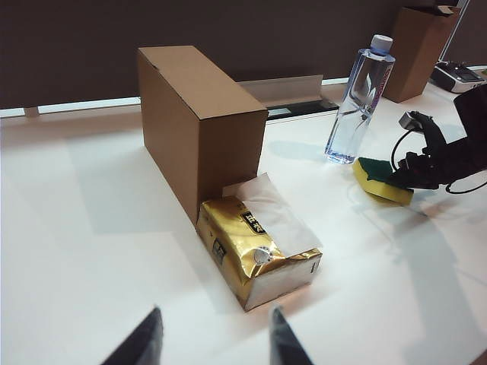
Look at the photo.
Could a parallel gripper set to 2.5cm close around the bottle?
Answer: No.
Compute the depth of the tissue pack in camera coordinates. Report lengths in centimeters. Just the number.
Answer: 38.6
Need to know how long the bottle is before moving on. Report lengths in centimeters. Just the number.
Answer: 23.4
What's the camera's distance to the bottle? Report lengths in centimeters. Just the number.
Answer: 61.1
